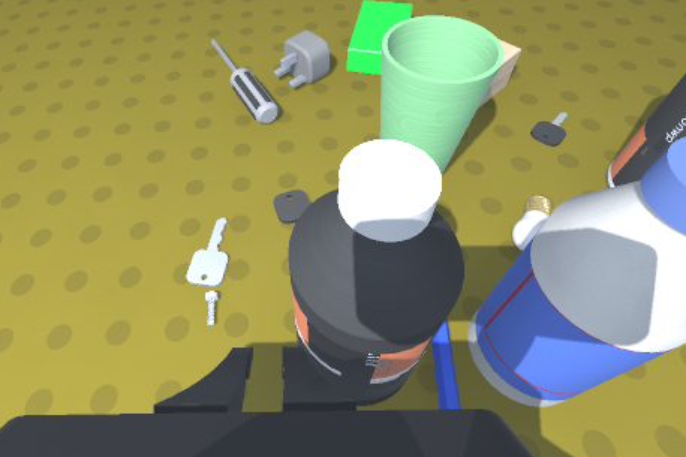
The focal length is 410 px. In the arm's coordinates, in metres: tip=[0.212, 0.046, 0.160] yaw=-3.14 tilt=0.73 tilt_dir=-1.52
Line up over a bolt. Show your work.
Bolt: pixel (211, 300)
Spot straight below the gripper: (281, 396)
Offset right in the picture ≈ -0.043 m
Offset up in the picture ≈ 0.052 m
Picture right, in the arm's axes = (cos(yaw), sin(yaw)) = (cos(-3.14), sin(-3.14)) = (-1.000, -0.002)
Picture up, in the arm's axes = (-sin(yaw), cos(yaw)) = (0.002, -1.000)
Move = offset right × picture right + offset up × picture up = -0.043 × (-1.000, -0.002) + 0.052 × (0.002, -1.000) = (0.043, -0.052) m
Goal = tip + move = (0.212, 0.046) + (0.043, -0.052) = (0.255, -0.006) m
Distance to move = √(0.043² + (-0.052)²) = 0.067 m
Lined up to begin with (within 0.02 m)? 0.067 ≥ 0.02, so no
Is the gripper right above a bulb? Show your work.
Bulb: pixel (530, 221)
Spot straight below the gripper: (281, 396)
Offset right in the picture ≈ 0.157 m
Offset up in the picture ≈ 0.090 m
Picture right, in the arm's axes = (cos(yaw), sin(yaw)) = (cos(-3.14), sin(-3.14)) = (-1.000, -0.002)
Picture up, in the arm's axes = (-sin(yaw), cos(yaw)) = (0.002, -1.000)
Move = offset right × picture right + offset up × picture up = 0.157 × (-1.000, -0.002) + 0.090 × (0.002, -1.000) = (-0.157, -0.090) m
Goal = tip + move = (0.212, 0.046) + (-0.157, -0.090) = (0.055, -0.044) m
Distance to move = √((-0.157)² + (-0.090)²) = 0.181 m
Lined up (within 0.02 m)? 0.181 ≥ 0.02, so no
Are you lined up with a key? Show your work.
Key: pixel (210, 261)
Spot straight below the gripper: (281, 396)
Offset right in the picture ≈ -0.047 m
Offset up in the picture ≈ 0.079 m
Picture right, in the arm's axes = (cos(yaw), sin(yaw)) = (cos(-3.14), sin(-3.14)) = (-1.000, -0.002)
Picture up, in the arm's axes = (-sin(yaw), cos(yaw)) = (0.002, -1.000)
Move = offset right × picture right + offset up × picture up = -0.047 × (-1.000, -0.002) + 0.079 × (0.002, -1.000) = (0.047, -0.079) m
Goal = tip + move = (0.212, 0.046) + (0.047, -0.079) = (0.259, -0.033) m
Distance to move = √(0.047² + (-0.079)²) = 0.092 m
Lined up (within 0.02 m)? 0.092 ≥ 0.02, so no
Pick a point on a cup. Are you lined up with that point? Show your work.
Cup: pixel (433, 101)
Spot straight below the gripper: (281, 396)
Offset right in the picture ≈ 0.091 m
Offset up in the picture ≈ 0.127 m
Picture right, in the arm's axes = (cos(yaw), sin(yaw)) = (cos(-3.14), sin(-3.14)) = (-1.000, -0.002)
Picture up, in the arm's axes = (-sin(yaw), cos(yaw)) = (0.002, -1.000)
Move = offset right × picture right + offset up × picture up = 0.091 × (-1.000, -0.002) + 0.127 × (0.002, -1.000) = (-0.091, -0.127) m
Goal = tip + move = (0.212, 0.046) + (-0.091, -0.127) = (0.121, -0.081) m
Distance to move = √((-0.091)² + (-0.127)²) = 0.156 m
Lined up (within 0.02 m)? 0.156 ≥ 0.02, so no
